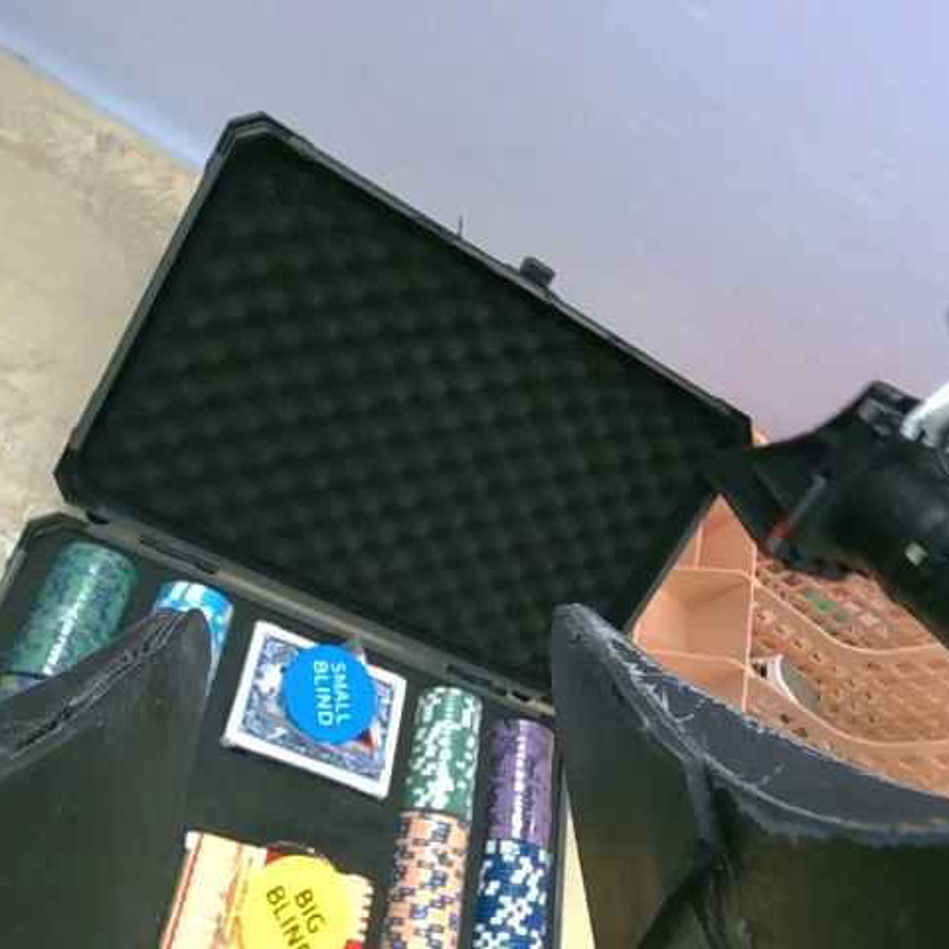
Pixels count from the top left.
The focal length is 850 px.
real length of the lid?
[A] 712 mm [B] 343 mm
B
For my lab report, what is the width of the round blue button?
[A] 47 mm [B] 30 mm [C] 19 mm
A
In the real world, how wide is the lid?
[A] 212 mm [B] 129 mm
A
